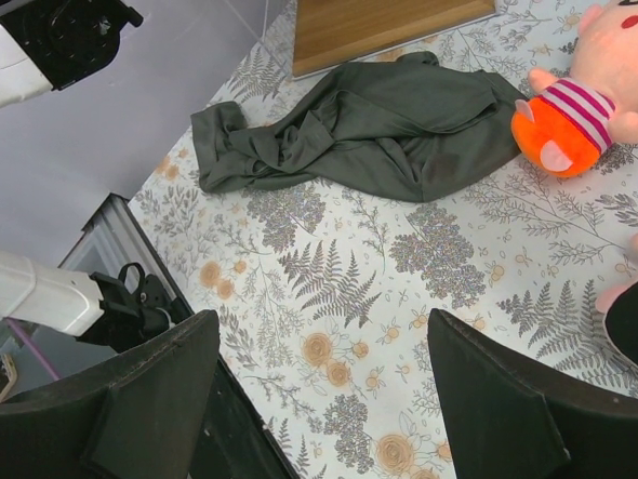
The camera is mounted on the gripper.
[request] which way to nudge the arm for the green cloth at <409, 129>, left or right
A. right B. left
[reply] A.
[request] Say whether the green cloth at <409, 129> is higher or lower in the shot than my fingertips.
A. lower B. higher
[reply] B.
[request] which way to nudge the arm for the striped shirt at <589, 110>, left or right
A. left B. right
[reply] B.
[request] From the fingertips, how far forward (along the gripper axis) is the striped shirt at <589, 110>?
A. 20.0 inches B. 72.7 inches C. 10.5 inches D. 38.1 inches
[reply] C.
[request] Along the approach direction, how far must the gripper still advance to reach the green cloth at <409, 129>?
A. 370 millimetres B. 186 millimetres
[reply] A.
